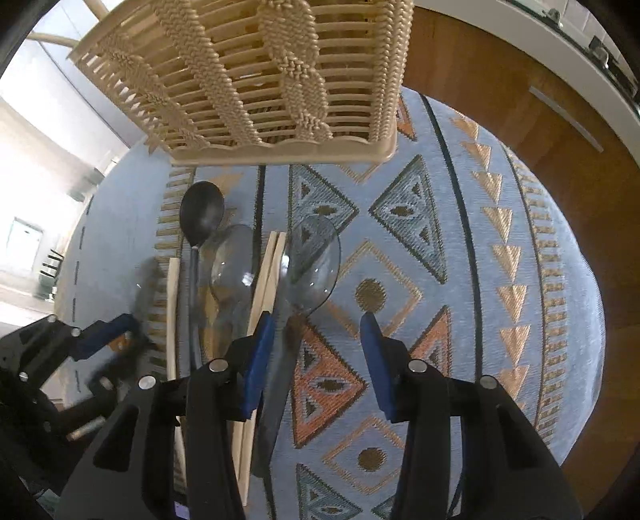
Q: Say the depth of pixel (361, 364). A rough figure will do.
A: I'd say 122 mm.
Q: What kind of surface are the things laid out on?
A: They are on a round surface covered with a blue cloth that has geometric patterns.
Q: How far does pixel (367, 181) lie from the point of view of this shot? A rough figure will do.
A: That's 148 mm.
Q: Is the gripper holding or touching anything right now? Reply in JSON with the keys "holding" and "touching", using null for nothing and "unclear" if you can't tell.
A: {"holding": null, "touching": "unclear"}
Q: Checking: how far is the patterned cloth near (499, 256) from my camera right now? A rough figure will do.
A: It's about 125 mm away.
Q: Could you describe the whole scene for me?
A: A woven, cream-coloured basket sits at the far side of a round surface covered in a blue cloth with triangles and diamonds. Several spoons and light wooden sticks lie near the middle, and black gripper parts with blue tips reach in from the bottom. A brown wood-look floor shows on the right, with a bright, white area on the left.
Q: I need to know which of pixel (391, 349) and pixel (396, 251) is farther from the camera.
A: That's pixel (396, 251).
